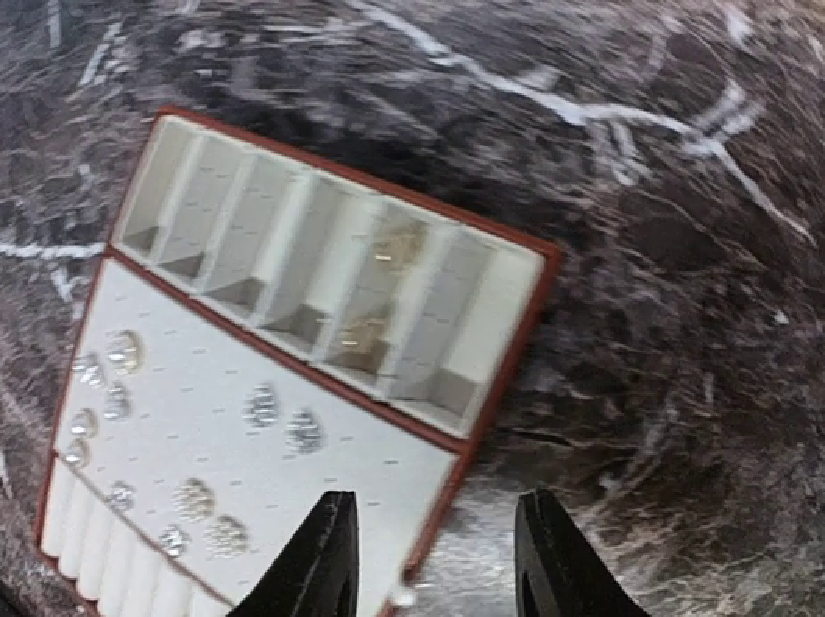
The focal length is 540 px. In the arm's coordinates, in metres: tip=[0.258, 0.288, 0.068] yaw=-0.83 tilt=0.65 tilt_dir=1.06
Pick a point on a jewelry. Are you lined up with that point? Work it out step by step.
Jewelry: at (194, 499)
Where the gripper would land if it went straight down: (473, 466)
Offset right in the picture ≈ -0.093 m
Offset up in the picture ≈ -0.023 m
Picture right, in the arm's axes = (cos(yaw), sin(yaw)) = (cos(-0.83), sin(-0.83)) = (0.675, -0.738)
Picture up, in the arm's axes = (-sin(yaw), cos(yaw)) = (0.738, 0.675)
Move = offset right × picture right + offset up × picture up = -0.093 × (0.675, -0.738) + (-0.023) × (0.738, 0.675) = (-0.080, 0.053) m
Target = tip + move = (0.258, 0.288) + (-0.080, 0.053) = (0.178, 0.341) m
Length of the move = √((-0.080)² + 0.053²) = 0.096 m
Lined up (within 0.02 m)? 0.096 ≥ 0.02, so no
